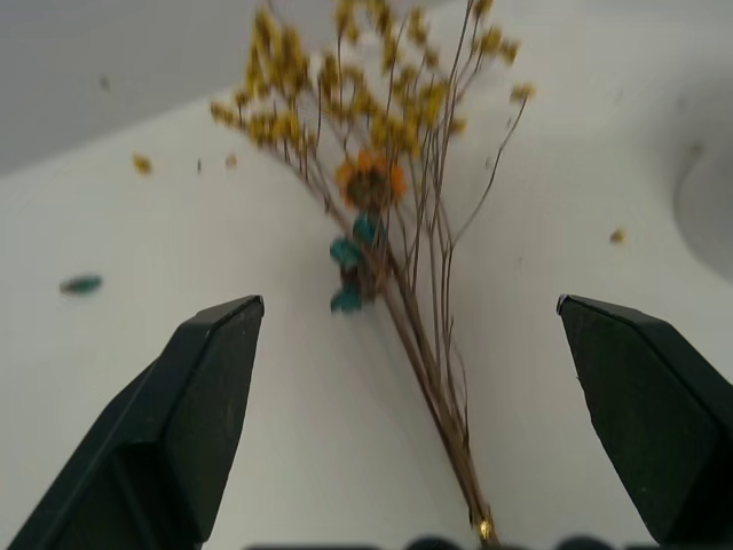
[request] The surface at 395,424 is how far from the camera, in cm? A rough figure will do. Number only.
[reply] 19
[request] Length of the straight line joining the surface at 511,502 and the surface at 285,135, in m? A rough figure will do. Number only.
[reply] 0.21
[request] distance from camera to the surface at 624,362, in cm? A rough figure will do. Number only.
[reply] 8
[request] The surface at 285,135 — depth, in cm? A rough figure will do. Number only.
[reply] 25
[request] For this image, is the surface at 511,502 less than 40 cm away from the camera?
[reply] yes
